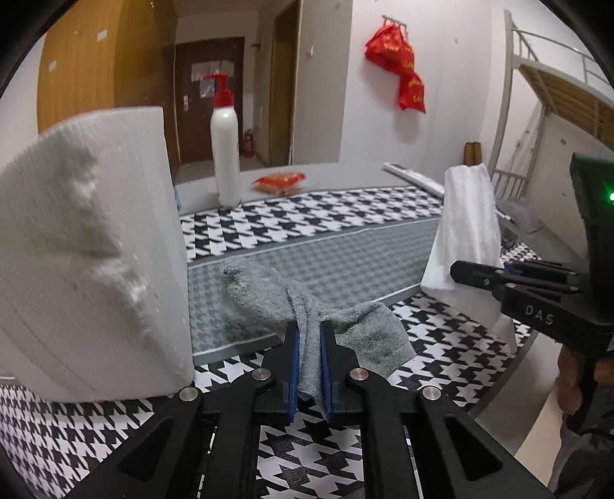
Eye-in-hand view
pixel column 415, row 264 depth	9.7 inches.
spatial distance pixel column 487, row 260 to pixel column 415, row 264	3.9 inches.
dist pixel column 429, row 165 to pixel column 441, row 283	73.3 inches.
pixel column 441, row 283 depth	7.2 inches.
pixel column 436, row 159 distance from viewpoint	62.7 inches.
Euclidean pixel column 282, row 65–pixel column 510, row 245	107.9 inches.
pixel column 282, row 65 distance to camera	73.3 inches.
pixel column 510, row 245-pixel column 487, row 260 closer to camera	Pixel column 487, row 260.
